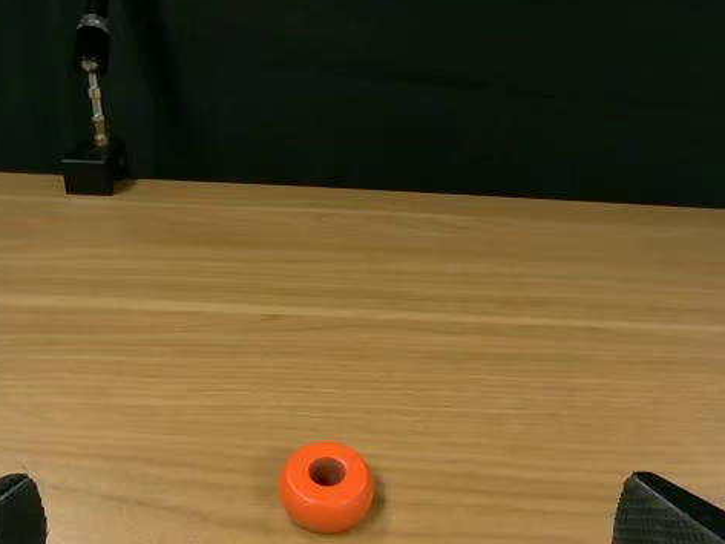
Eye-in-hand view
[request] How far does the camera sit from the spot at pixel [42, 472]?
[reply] 27.6 cm
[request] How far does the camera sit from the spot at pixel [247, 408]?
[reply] 33.0 cm
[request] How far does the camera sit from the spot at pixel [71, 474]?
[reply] 27.7 cm
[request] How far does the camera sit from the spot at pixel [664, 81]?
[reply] 66.4 cm
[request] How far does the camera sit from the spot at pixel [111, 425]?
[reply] 30.8 cm
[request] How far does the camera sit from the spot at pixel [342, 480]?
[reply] 26.6 cm
